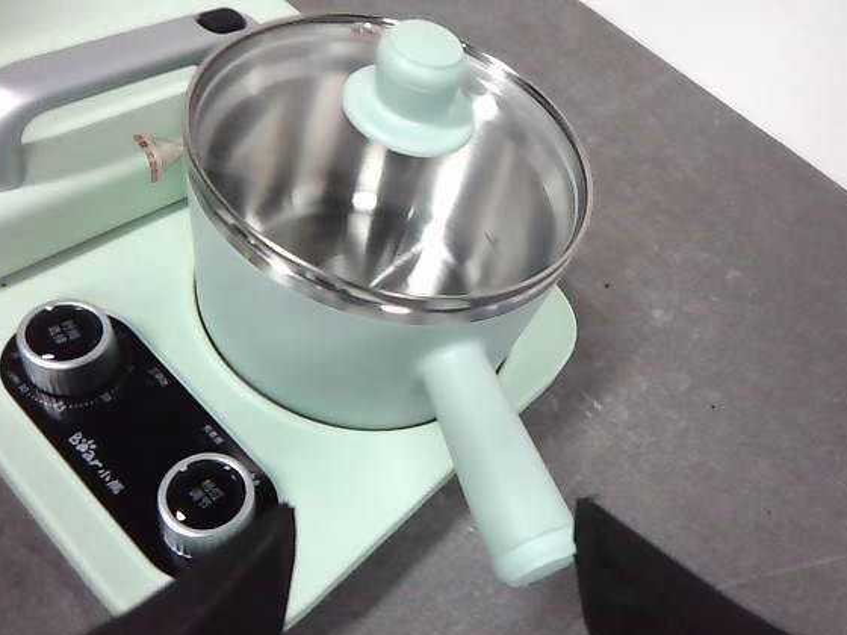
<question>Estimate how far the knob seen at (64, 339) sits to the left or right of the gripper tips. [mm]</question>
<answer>About 139 mm left, I think.</answer>
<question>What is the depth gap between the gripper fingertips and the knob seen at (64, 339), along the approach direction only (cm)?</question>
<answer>Approximately 13.9 cm.</answer>
